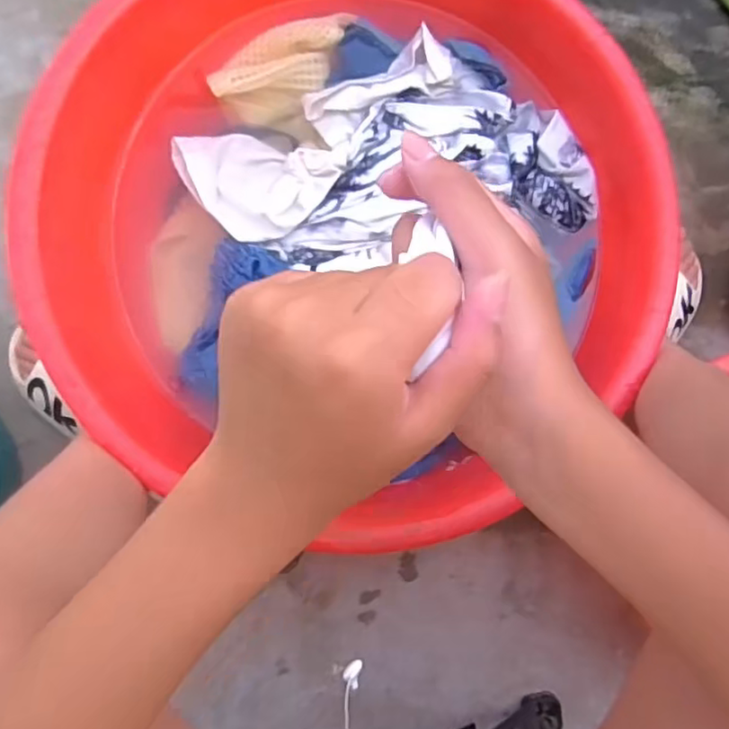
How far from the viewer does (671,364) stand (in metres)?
0.48

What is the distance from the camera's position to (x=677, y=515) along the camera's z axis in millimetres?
211

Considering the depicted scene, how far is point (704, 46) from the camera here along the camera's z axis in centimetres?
75.4

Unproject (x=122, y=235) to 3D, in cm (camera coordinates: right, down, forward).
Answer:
(-22.5, -12.0, 64.1)

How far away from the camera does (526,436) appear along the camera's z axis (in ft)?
0.69

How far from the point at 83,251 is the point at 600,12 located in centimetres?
67.5

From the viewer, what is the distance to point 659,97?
74.1 centimetres

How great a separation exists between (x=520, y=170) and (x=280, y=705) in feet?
2.07

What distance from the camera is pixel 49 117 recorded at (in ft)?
1.86

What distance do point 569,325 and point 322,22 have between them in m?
0.40

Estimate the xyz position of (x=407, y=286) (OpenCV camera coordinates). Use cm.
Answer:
(1.5, -2.1, 17.3)

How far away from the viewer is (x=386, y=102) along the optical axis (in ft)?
2.09

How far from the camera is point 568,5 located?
569 mm

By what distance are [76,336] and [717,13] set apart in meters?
0.84

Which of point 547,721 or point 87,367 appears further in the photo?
point 547,721

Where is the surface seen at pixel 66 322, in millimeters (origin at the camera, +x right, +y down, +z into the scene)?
(-242, -31, 555)

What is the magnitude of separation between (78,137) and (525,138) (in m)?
0.42

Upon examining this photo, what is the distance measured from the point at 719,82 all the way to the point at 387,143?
18.64 inches

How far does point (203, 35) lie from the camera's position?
24.44 inches
